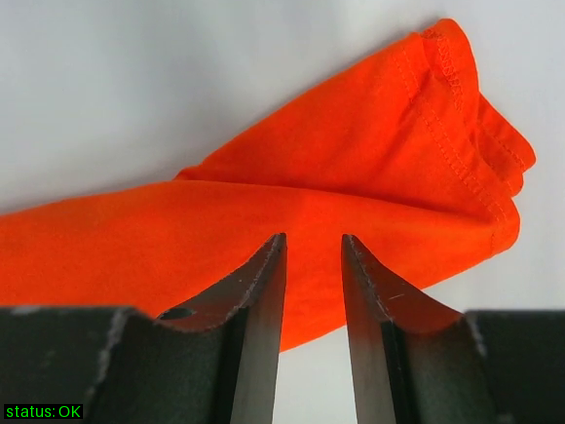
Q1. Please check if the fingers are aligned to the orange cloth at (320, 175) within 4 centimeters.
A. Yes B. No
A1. A.

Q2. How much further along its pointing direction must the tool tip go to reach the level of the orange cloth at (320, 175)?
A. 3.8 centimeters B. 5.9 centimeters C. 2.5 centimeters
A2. B.

